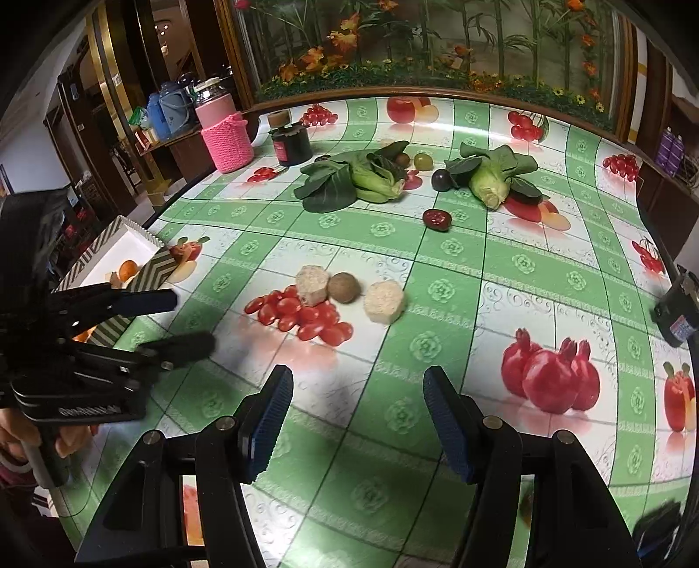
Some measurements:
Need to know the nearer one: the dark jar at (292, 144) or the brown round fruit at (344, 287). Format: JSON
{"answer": "brown round fruit"}
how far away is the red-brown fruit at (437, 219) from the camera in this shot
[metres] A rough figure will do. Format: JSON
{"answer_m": 0.23}
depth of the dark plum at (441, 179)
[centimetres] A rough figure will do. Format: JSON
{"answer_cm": 27}
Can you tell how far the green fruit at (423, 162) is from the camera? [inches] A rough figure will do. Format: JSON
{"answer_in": 12}
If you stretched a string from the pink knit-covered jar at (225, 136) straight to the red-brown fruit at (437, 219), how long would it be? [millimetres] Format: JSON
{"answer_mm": 387}
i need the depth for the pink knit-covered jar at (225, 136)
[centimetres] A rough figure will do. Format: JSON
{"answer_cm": 36}
